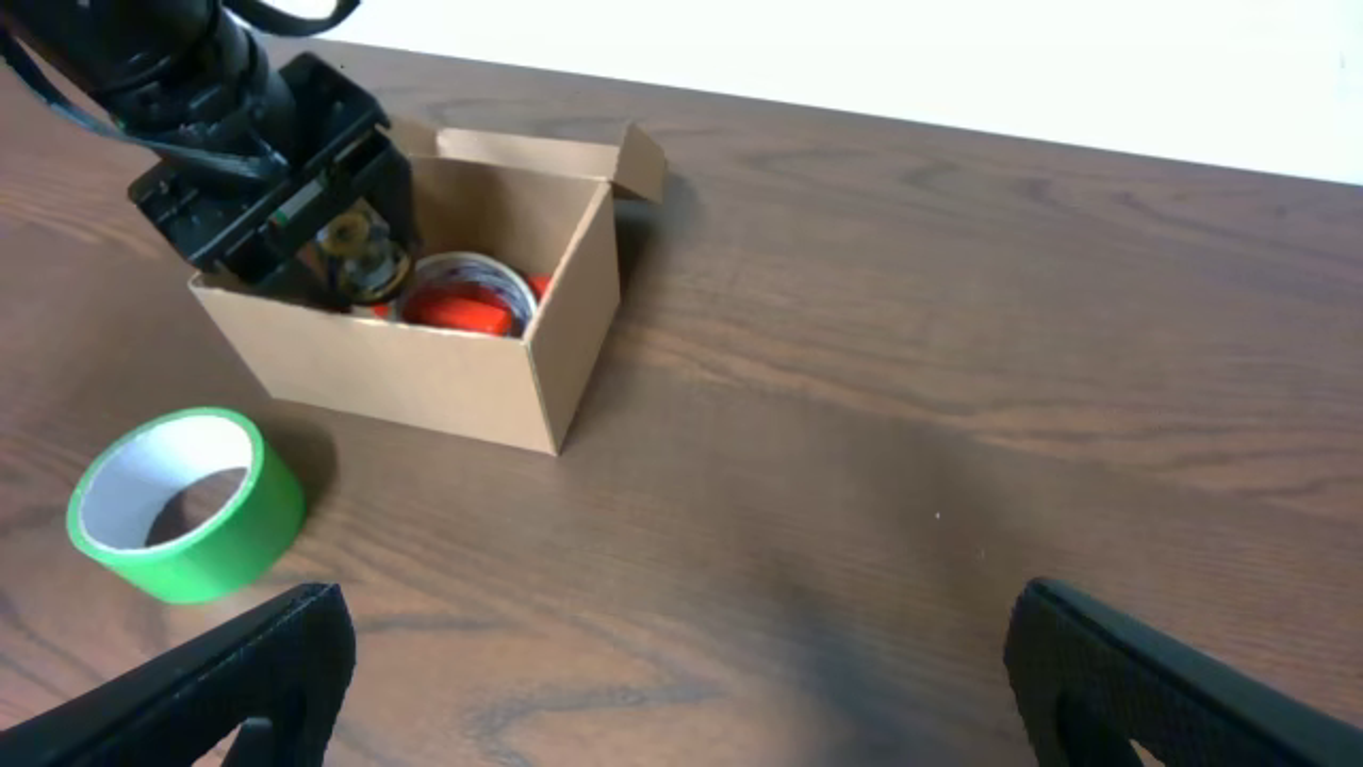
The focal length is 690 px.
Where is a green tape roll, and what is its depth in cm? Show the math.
Pixel: (201, 439)
Opposite edges: (120, 440), (255, 576)
Size in the image = √((255 − 120)² + (576 − 440)²) = 192 px
Physical size ≈ 9.9 cm
Depth = focal length × physical size ÷ size in the image = 690 × 9.9 ÷ 192 = 35.6 cm
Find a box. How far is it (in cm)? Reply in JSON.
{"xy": [514, 192], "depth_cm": 42.3}
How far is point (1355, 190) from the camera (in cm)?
55.7
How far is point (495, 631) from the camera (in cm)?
34.0
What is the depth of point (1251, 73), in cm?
53.6
